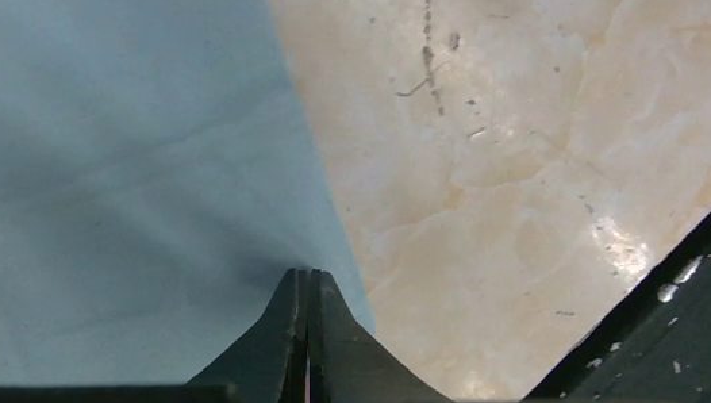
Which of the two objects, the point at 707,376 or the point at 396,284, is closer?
the point at 396,284

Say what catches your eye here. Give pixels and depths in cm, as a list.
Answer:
- bare marbled desk [538, 131]: 16.1 cm
- pale blue cloth [23, 131]: 12.8 cm

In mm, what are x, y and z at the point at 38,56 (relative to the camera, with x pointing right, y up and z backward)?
(-71, 32, -125)

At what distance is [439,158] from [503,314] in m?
0.051

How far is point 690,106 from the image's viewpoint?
0.561 feet

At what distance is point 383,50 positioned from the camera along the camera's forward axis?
145 millimetres

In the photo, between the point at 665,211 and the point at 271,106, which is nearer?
the point at 271,106

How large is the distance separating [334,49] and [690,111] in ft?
0.341

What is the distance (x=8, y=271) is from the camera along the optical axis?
133mm

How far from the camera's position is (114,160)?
13.4 cm

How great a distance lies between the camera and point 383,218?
0.508 feet

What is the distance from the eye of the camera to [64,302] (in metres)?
0.138

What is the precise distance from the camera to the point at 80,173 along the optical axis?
0.133 meters

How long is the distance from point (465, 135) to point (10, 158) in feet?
0.366

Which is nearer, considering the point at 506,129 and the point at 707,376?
the point at 506,129

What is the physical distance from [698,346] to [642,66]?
3.55 inches

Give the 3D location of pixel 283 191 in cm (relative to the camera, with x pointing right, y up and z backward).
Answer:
(-1.8, 0.2, -14.6)

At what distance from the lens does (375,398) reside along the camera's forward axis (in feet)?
0.239
